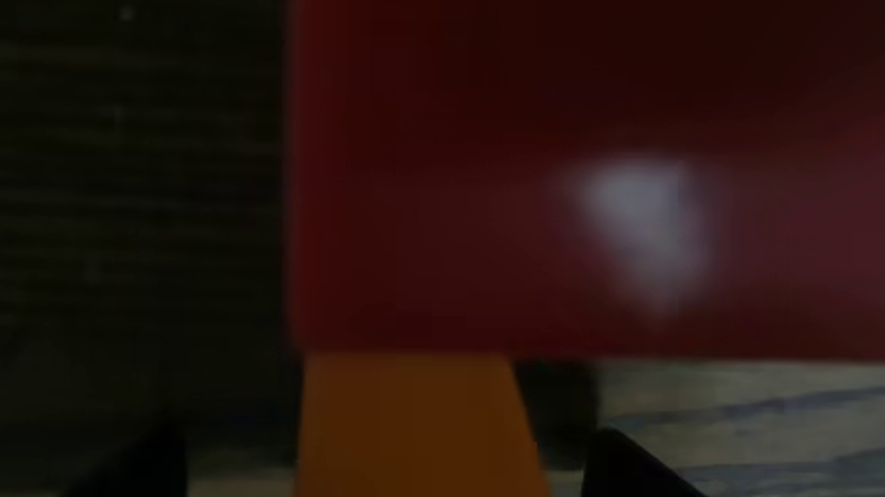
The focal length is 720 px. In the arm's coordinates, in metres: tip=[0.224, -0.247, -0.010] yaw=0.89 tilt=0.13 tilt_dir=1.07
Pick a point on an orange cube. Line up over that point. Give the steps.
Orange cube: pixel (419, 482)
Spot straight below the gripper: (381, 457)
Offset right in the picture ≈ 0.002 m
Offset up in the picture ≈ 0.020 m, after correcting for the viewing angle (in raw pixels, the point is below the landing spot)
Picture right, in the arm's axes = (cos(yaw), sin(yaw)) = (cos(0.89), sin(0.89)) = (0.629, 0.777)
Picture up, in the arm's axes = (-sin(yaw), cos(yaw)) = (-0.777, 0.629)
Move = offset right × picture right + offset up × picture up = 0.002 × (0.629, 0.777) + 0.020 × (-0.777, 0.629) = (-0.014, 0.014) m
Target = tip + move = (0.224, -0.247) + (-0.014, 0.014) = (0.210, -0.233) m
Distance to move = √((-0.014)² + 0.014²) = 0.01980 m
Lined up to begin with (within 0.02 m)? 0.01980 < 0.02, so yes
